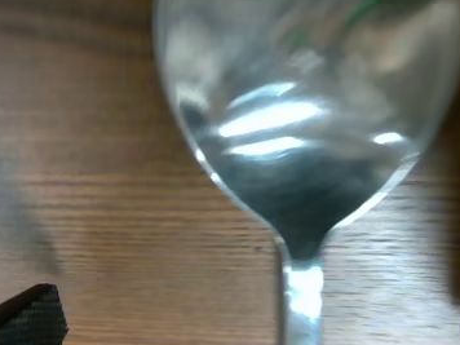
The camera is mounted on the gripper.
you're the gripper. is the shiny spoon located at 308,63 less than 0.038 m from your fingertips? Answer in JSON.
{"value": false}

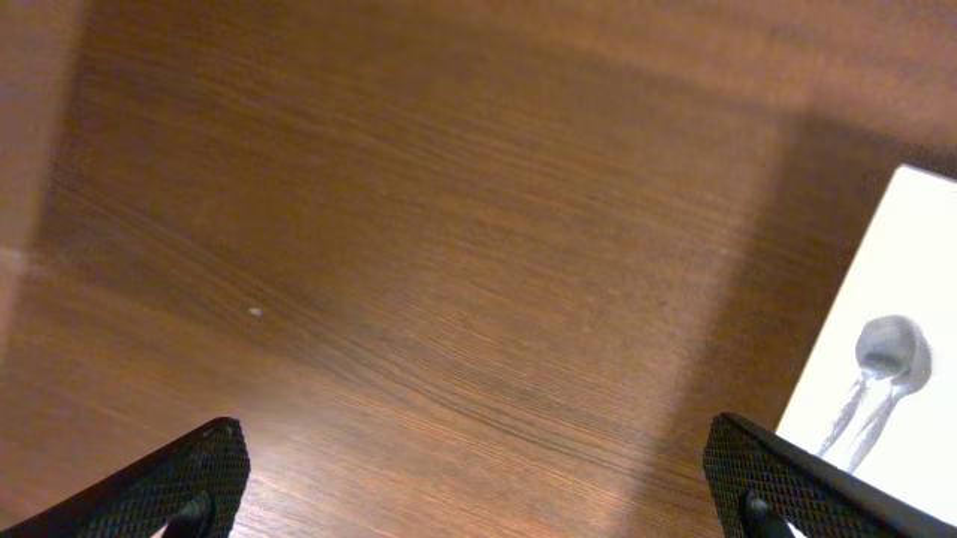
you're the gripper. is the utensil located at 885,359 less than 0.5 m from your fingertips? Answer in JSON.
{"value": true}

